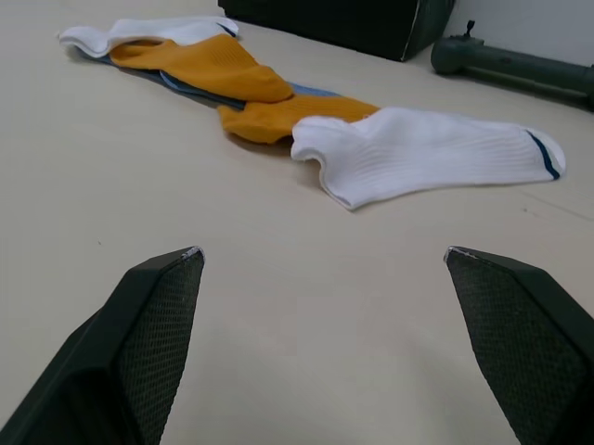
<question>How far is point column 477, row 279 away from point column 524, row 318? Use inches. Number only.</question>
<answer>0.7</answer>
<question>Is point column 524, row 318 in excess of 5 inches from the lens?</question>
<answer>No.</answer>
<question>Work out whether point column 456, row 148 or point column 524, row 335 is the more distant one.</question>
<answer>point column 456, row 148</answer>
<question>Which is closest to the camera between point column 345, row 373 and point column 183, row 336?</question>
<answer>point column 183, row 336</answer>
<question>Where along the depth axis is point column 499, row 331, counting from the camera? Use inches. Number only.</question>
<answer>3.1</answer>
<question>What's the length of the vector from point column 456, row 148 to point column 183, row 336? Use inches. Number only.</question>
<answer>9.6</answer>
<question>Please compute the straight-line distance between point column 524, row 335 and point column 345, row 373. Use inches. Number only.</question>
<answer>2.9</answer>
